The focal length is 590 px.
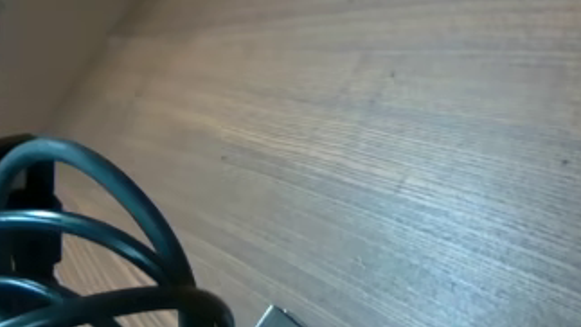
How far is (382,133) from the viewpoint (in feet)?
1.26

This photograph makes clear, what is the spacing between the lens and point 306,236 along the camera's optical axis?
38.2 cm

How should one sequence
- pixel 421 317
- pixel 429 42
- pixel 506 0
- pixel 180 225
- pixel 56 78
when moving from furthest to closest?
1. pixel 56 78
2. pixel 180 225
3. pixel 429 42
4. pixel 506 0
5. pixel 421 317

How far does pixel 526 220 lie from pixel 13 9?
81.3 cm

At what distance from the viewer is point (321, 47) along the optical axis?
19.53 inches

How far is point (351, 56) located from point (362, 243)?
6.77 inches

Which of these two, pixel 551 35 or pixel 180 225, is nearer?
pixel 551 35

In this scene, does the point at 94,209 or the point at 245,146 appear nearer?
the point at 245,146

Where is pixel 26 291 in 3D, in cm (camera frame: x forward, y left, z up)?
(13.9, 6.1, -3.0)

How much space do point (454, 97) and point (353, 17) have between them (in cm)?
15.9

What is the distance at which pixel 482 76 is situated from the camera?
35.0 centimetres

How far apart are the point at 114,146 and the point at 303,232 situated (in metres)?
0.37

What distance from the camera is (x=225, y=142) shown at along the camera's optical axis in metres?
0.52

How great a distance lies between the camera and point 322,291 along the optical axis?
0.35 m

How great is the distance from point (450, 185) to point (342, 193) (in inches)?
3.18

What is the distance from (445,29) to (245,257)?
0.694ft

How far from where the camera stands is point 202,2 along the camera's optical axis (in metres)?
0.74

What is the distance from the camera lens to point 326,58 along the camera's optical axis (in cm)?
47.9

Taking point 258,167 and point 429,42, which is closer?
point 429,42

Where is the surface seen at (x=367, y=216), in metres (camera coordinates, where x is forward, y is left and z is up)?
(0.355, -0.048, -0.032)

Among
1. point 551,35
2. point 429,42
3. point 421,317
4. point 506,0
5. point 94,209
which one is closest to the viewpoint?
point 421,317

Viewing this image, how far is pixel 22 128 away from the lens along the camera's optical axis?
35.08 inches

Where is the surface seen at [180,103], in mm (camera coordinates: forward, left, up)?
(625, 114, 64)
